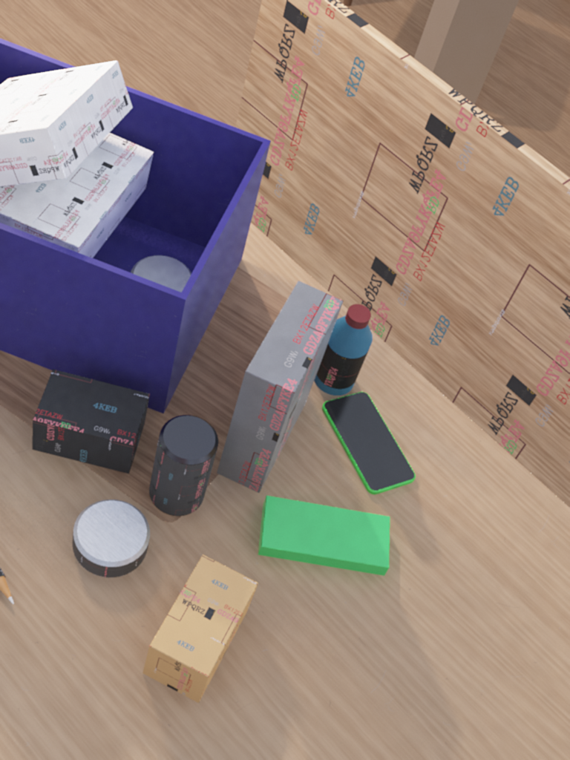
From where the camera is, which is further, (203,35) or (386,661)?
(203,35)

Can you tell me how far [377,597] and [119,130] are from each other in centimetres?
68.9

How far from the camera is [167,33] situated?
324.0 cm

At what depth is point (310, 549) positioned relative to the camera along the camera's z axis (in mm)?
1246

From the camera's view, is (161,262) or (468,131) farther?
(468,131)

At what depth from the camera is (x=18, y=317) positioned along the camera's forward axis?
1.290m

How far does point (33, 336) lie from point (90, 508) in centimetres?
24.1

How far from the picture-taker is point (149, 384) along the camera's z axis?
1.308 metres

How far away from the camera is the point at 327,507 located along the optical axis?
1.285m

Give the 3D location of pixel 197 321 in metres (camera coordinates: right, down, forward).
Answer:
(-0.108, -0.072, 1.331)

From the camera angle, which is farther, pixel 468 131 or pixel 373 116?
pixel 373 116

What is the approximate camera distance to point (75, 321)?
4.140 feet

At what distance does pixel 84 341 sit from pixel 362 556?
16.46 inches

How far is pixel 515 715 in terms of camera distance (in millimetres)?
1197

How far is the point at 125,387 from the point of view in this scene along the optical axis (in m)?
1.279

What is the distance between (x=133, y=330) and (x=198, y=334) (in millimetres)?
156

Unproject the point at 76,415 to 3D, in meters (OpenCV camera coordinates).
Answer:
(-0.242, 0.042, 1.240)
